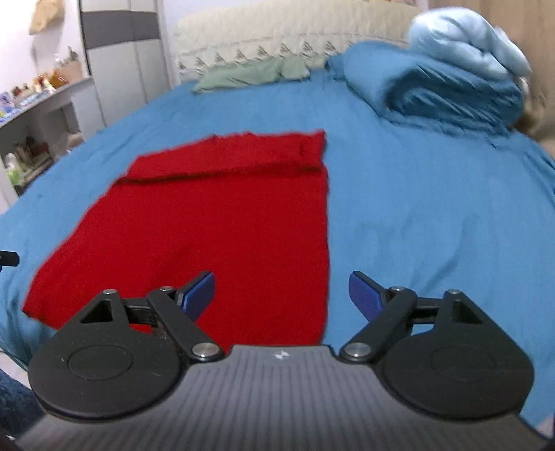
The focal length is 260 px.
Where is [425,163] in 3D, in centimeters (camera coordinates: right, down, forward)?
(29.1, -11.3, 45.9)

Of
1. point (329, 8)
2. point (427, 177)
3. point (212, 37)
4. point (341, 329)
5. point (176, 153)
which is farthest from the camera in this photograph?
point (212, 37)

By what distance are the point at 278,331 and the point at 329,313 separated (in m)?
0.053

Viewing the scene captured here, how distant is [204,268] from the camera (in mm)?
294

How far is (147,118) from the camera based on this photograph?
0.997 m

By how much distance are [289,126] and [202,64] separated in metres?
1.424

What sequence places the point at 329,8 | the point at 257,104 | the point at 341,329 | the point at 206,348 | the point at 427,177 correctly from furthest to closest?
1. the point at 329,8
2. the point at 257,104
3. the point at 427,177
4. the point at 341,329
5. the point at 206,348

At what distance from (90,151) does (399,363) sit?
3.433 feet

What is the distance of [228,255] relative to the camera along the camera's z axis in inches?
12.18

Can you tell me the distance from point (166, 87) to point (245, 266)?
2.096 meters

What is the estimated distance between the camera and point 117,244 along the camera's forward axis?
0.336m

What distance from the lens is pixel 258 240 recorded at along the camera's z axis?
32.5cm

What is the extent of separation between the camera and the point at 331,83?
3.917 ft

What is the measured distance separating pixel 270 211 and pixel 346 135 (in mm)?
333

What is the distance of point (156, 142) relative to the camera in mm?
696

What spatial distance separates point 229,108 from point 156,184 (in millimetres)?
580

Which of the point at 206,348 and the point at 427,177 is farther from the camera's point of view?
the point at 427,177

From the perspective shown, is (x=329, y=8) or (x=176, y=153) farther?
(x=329, y=8)

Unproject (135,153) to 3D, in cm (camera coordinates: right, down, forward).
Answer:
(-42.6, -19.2, 65.3)

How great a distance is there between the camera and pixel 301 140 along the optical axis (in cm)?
56.2

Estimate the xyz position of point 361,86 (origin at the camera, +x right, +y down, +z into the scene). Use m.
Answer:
(0.257, -0.422, 0.722)

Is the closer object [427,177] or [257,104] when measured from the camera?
[427,177]

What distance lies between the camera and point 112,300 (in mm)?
75
